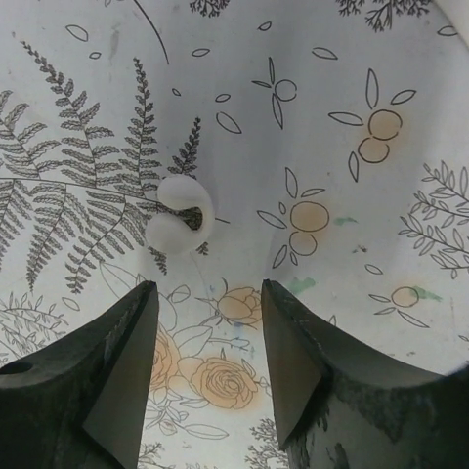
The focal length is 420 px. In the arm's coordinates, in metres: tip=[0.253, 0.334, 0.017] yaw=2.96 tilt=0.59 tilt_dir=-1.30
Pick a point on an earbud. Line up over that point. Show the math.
Earbud: at (171, 236)
Going straight down, the gripper lands at: (218, 276)
Error right in the image: about -0.018 m
Error up in the image: about 0.014 m
Image right, in the arm's axes = (cos(yaw), sin(yaw)) = (cos(2.96), sin(2.96)) = (-0.984, 0.181)
Image up, in the arm's axes = (-sin(yaw), cos(yaw)) = (-0.181, -0.984)
Move = error right * image right + error up * image up = -0.018 * (-0.984, 0.181) + 0.014 * (-0.181, -0.984) = (0.015, -0.017) m
New position = tip + move = (0.253, 0.334) + (0.015, -0.017) = (0.268, 0.317) m
Distance to move = sqrt(0.015^2 + (-0.017)^2) = 0.023 m
Lined up already (within 0.02 m)? 0.023 >= 0.02, so no
